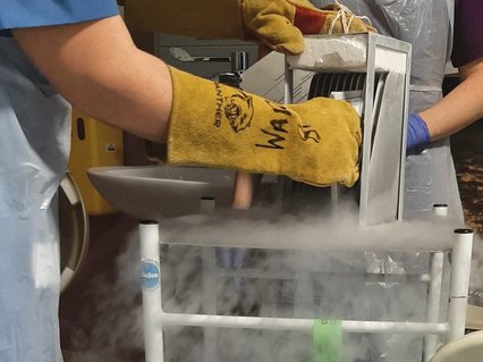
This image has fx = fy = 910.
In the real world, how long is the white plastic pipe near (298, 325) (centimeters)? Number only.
40.7
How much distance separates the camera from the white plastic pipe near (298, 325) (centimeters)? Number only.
129.1
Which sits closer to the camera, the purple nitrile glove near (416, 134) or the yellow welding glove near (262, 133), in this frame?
yellow welding glove
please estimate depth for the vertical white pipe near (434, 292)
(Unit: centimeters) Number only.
156.2
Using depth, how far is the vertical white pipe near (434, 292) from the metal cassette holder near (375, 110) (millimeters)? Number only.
351
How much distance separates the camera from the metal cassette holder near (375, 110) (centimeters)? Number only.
140.1
